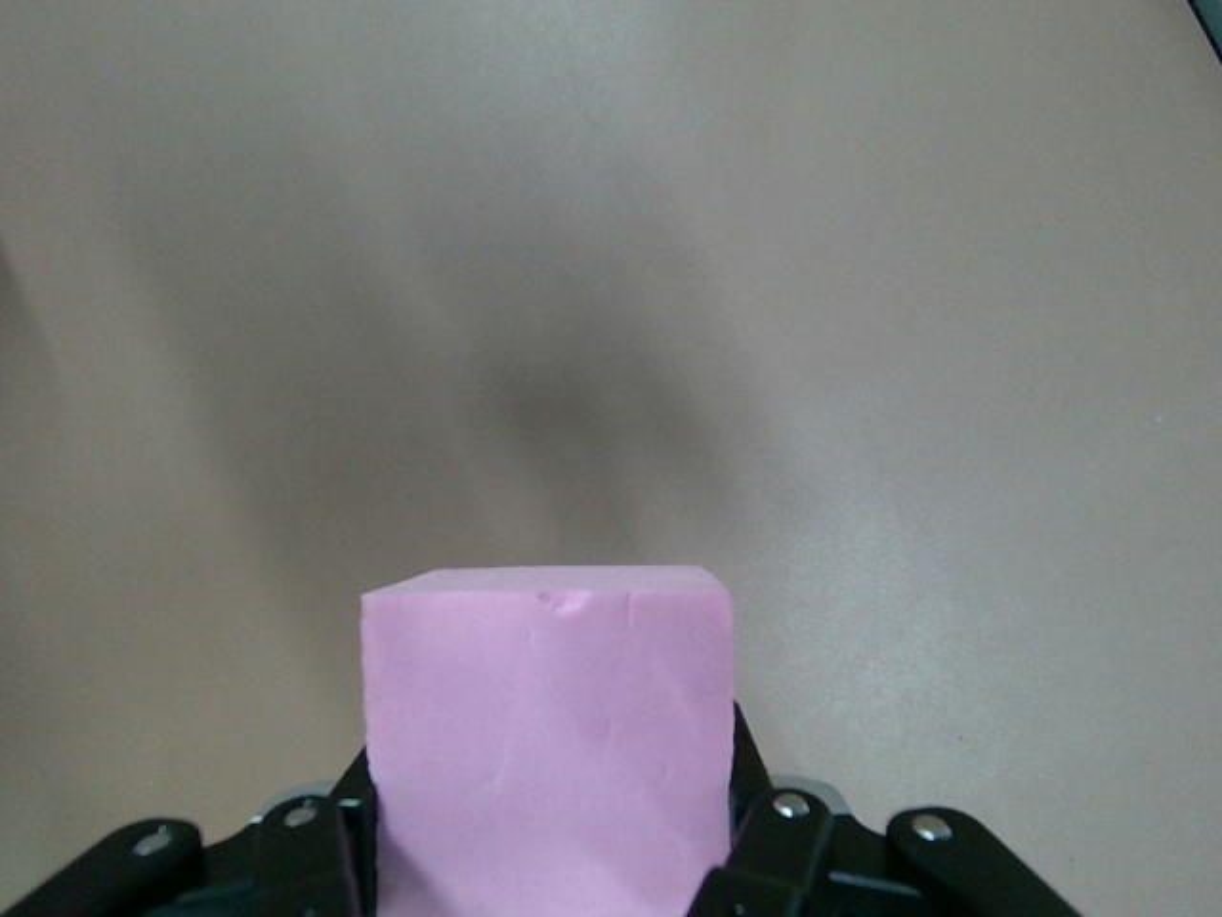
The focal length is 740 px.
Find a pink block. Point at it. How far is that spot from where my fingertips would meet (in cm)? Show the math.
Where the fingertips would meet: at (567, 730), depth ≈ 16.4 cm
Pink block: at (548, 705), depth ≈ 12.4 cm
Forward = object depth - fingertip depth = 12.4 - 16.4 = -4.0 cm
Right of the fingertips ≈ 0.0 cm
Down from the fingertips ≈ -1.9 cm
Total distance = sqrt(forward^2 + right^2 + down^2) = sqrt((-4.0)^2 + 0.0^2 + (-1.9)^2) = 4.4 cm
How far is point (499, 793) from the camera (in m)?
0.124
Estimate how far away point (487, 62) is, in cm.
39.7
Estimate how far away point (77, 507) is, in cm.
43.5
